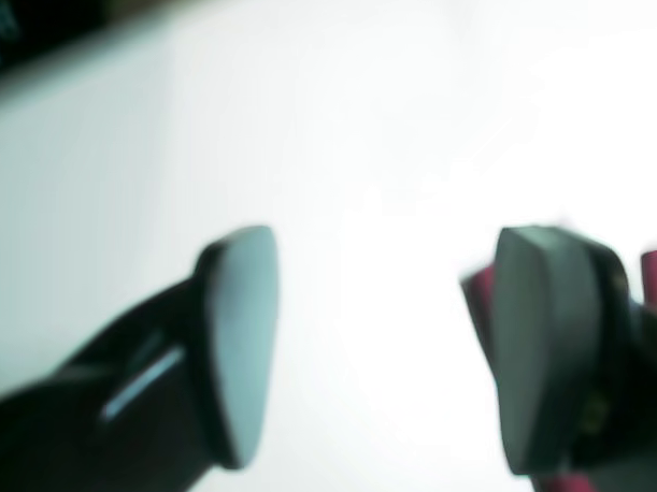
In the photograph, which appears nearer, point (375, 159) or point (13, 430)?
point (13, 430)

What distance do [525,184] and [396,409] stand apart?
4.68 inches

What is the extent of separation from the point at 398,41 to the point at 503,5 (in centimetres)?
6.7

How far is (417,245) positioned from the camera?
23.3cm

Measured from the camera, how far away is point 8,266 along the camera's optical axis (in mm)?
199

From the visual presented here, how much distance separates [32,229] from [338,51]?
0.140 meters

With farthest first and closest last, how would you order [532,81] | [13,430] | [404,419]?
[532,81] > [404,419] > [13,430]

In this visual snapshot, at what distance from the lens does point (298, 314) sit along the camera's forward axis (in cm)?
21.2

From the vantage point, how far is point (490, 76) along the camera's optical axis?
276mm

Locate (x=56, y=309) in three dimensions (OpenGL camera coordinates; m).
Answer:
(-0.086, -0.021, -0.196)

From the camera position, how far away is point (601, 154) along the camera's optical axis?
10.77 inches

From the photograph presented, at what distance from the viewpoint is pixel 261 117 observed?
24.1 centimetres

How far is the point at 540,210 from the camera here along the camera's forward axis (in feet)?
0.832

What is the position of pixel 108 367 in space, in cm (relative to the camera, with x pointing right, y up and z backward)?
(-2.8, -1.6, -7.7)

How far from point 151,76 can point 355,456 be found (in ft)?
0.526

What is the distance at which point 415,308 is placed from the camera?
223mm

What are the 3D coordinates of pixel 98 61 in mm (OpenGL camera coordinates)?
(-84, 67, -234)

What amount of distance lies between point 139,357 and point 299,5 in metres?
0.222

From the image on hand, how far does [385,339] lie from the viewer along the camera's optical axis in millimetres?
215

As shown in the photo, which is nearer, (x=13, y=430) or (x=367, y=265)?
(x=13, y=430)

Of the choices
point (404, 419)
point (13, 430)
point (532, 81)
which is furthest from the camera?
point (532, 81)

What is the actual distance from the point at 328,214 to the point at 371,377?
6.5cm

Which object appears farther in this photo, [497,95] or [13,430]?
[497,95]
